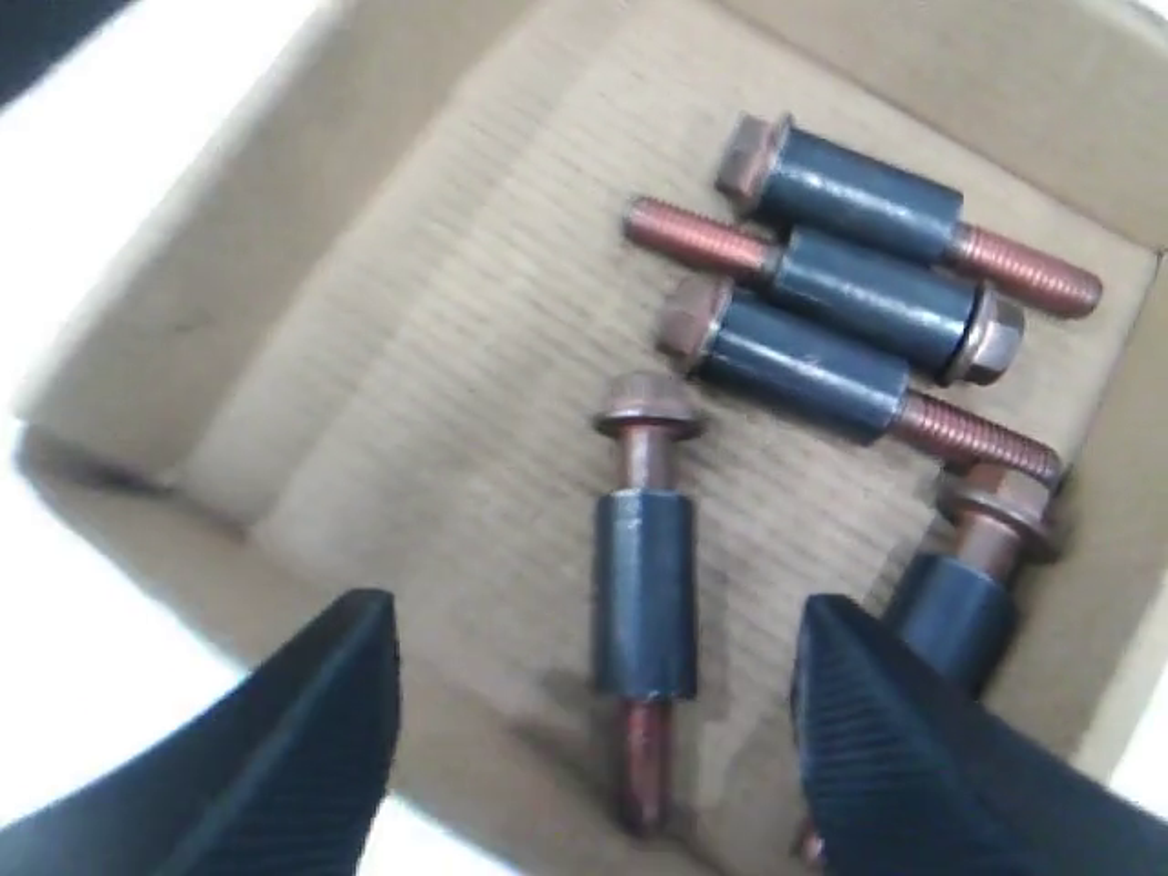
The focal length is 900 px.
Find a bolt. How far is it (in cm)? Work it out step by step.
Position in the image: (785, 174)
Edge pixels: (725, 153), (1066, 260)
Size in pixels = √((1066 - 725)² + (260 - 153)²) = 357 px
Real size ≈ 6.7 cm
Distance = focal length × real size / size in pixels = 900 × 6.7 / 357 = 16.9 cm
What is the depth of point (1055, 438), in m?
0.169
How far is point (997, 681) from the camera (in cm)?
14.8
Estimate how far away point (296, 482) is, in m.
0.163
